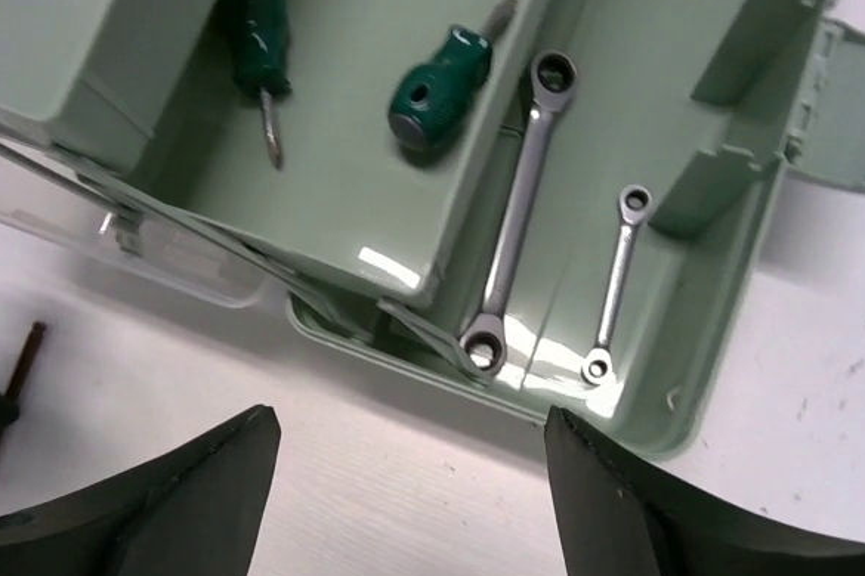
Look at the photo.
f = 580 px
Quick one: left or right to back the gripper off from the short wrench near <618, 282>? Left.
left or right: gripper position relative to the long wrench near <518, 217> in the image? Left.
